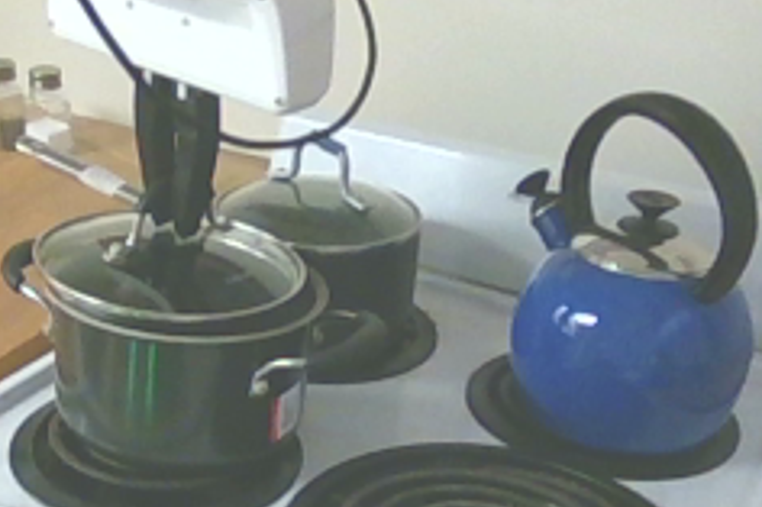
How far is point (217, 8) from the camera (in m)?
0.68
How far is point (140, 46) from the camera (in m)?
0.72
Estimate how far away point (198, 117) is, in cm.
72.6
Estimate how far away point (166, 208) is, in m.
0.78
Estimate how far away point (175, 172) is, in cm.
75.1
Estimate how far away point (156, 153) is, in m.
0.76
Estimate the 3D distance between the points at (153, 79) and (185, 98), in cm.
2.8
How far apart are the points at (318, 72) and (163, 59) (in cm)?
9.9
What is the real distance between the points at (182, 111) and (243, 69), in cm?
6.6
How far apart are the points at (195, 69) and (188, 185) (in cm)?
7.8
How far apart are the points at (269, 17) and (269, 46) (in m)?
0.02
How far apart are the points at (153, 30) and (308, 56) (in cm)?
10.4
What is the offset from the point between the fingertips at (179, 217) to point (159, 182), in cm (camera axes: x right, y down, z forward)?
-1.1, -1.9, -1.6
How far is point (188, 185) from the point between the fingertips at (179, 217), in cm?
3.2
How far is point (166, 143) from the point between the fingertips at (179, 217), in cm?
4.9
